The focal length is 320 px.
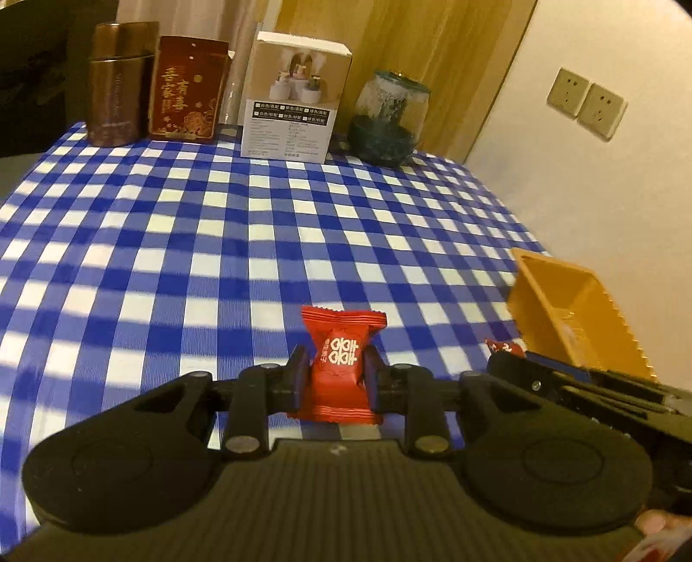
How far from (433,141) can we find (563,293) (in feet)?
1.462

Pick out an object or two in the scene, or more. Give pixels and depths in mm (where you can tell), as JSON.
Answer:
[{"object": "white carton", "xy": [294, 100], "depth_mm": 402}, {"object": "red gift box", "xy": [187, 88], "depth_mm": 373}, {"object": "red candy packet", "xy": [341, 354], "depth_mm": 143}, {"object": "glass jar", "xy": [389, 118]}, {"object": "brown tin", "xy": [115, 87], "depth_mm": 318}]

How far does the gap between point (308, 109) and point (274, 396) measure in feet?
1.385

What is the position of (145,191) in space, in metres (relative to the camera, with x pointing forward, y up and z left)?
(0.324, 0.096, 0.226)

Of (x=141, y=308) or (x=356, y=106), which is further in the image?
(x=356, y=106)

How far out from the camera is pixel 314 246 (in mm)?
339

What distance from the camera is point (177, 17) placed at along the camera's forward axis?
86.4 cm

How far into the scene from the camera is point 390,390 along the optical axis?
0.313 feet

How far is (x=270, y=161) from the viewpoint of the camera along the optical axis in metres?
0.455

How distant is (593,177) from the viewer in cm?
41.0

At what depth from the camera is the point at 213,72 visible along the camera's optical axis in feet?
1.206

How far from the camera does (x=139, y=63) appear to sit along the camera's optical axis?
320 millimetres

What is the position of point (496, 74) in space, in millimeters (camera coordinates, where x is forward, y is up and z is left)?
(555, 444, -356)

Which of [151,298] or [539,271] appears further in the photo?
[539,271]

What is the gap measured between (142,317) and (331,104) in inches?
14.55

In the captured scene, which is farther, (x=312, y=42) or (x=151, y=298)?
(x=312, y=42)

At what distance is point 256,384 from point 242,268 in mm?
214

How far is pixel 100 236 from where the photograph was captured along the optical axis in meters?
0.255
